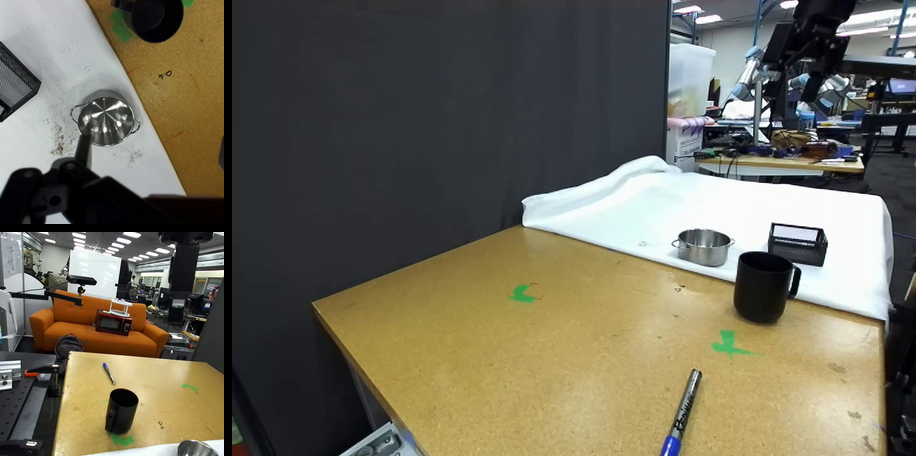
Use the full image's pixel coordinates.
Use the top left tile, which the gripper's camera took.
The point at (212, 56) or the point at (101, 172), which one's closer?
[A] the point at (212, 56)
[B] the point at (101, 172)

A

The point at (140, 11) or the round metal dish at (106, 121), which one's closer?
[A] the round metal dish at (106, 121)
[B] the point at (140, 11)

B

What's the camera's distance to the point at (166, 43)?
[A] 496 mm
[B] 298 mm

A

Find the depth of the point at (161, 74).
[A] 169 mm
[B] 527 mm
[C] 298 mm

B

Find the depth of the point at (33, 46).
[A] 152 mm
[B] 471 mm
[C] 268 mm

B

